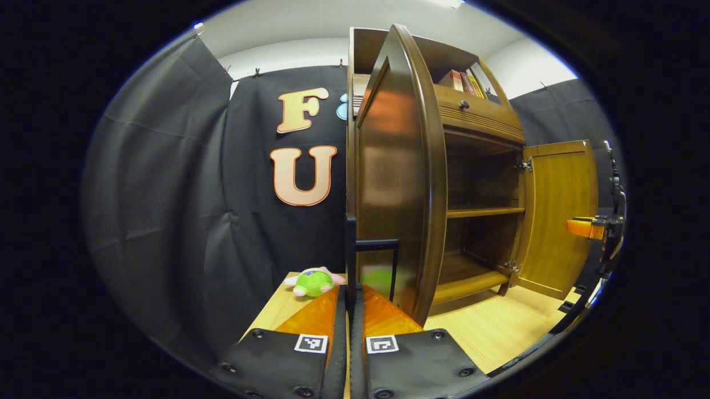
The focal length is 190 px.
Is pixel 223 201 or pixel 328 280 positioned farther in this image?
pixel 223 201

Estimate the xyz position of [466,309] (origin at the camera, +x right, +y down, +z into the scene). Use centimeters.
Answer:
(35.3, 38.4, 38.9)

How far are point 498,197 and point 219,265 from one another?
47.20 inches

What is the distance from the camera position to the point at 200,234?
56.2 cm

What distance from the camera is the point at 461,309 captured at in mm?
394

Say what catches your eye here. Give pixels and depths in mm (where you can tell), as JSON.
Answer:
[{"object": "thin black bar handle", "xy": [352, 246]}, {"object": "single round knob", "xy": [464, 104], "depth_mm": 331}, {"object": "light wooden tabletop", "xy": [494, 331]}, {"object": "shoe cabinet", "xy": [477, 166], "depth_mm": 626}]

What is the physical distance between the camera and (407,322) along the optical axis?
0.243 ft

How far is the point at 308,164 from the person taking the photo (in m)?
0.784

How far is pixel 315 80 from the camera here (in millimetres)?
814

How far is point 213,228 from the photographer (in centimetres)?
63.6

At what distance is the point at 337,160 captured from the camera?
2.635ft

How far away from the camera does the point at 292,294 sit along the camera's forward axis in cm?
55.6

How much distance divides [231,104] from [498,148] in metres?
1.261

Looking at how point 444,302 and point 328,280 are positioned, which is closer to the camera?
point 444,302

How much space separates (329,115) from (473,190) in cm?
76.5

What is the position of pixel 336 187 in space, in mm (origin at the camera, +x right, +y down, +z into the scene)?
(-84, -61, 812)

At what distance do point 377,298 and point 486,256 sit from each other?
708 millimetres

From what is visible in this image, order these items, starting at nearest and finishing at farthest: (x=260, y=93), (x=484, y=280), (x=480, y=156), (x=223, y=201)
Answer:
(x=484, y=280), (x=480, y=156), (x=223, y=201), (x=260, y=93)
